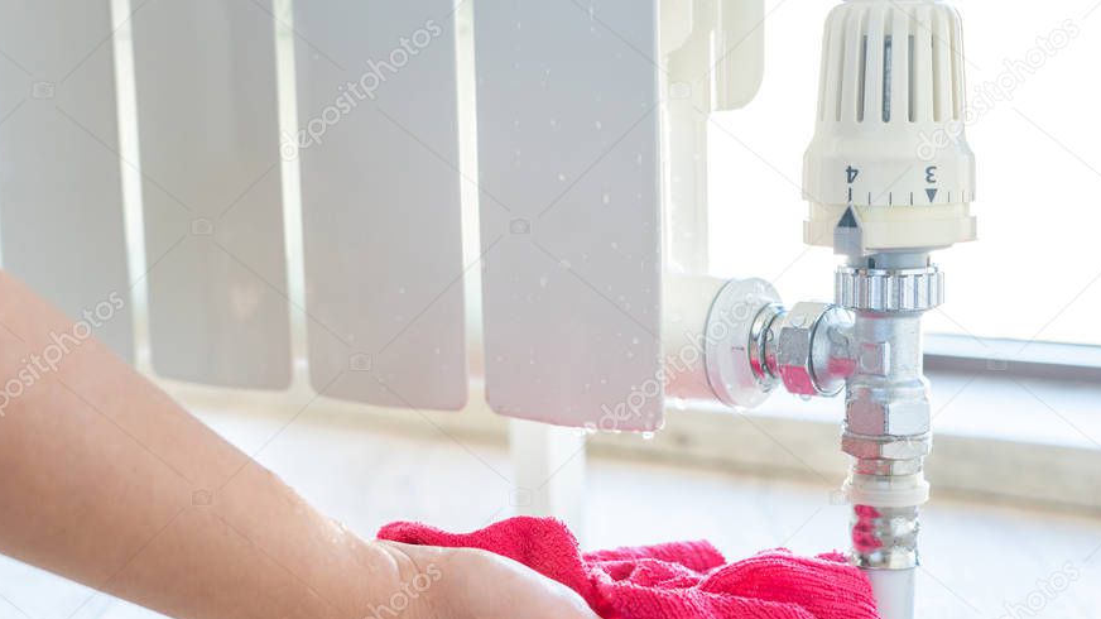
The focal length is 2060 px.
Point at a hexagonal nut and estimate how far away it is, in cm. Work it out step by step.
Location: (798, 348)
Opposite edges: (793, 394), (804, 303)
Size in pixels = √((804 - 793)² + (394 - 303)²) = 92 px
Real size ≈ 2.8 cm
Depth = focal length × real size / size in pixels = 2060 × 2.8 / 92 = 62.7 cm
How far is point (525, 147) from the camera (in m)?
0.677
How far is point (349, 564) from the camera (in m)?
0.568
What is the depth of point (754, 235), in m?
0.900
